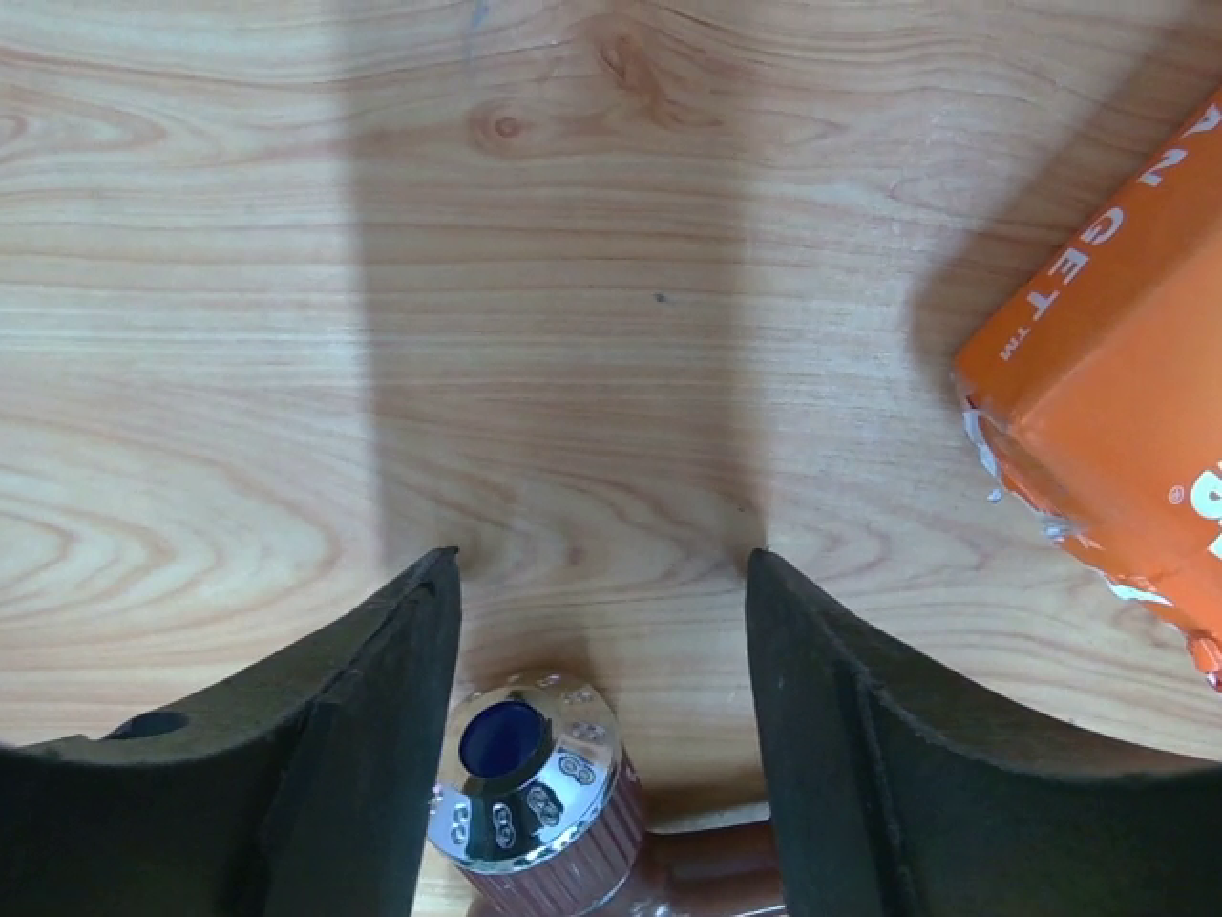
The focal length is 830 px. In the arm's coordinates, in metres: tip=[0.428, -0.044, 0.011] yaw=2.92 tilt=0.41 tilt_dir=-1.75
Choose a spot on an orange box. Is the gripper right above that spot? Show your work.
Orange box: pixel (1182, 373)
Where the gripper would land: (602, 558)
Offset right in the picture ≈ 0.077 m
Offset up in the picture ≈ 0.047 m
Picture right, in the arm's axes = (cos(yaw), sin(yaw)) = (cos(2.92), sin(2.92)) = (-0.976, 0.220)
Picture up, in the arm's axes = (-sin(yaw), cos(yaw)) = (-0.220, -0.976)
Move = offset right × picture right + offset up × picture up = 0.077 × (-0.976, 0.220) + 0.047 × (-0.220, -0.976) = (-0.085, -0.029) m
New position = tip + move = (0.428, -0.044) + (-0.085, -0.029) = (0.343, -0.073) m
Length of the move = √((-0.085)² + (-0.029)²) = 0.090 m
Lined up (within 0.02 m)? 0.090 ≥ 0.02, so no
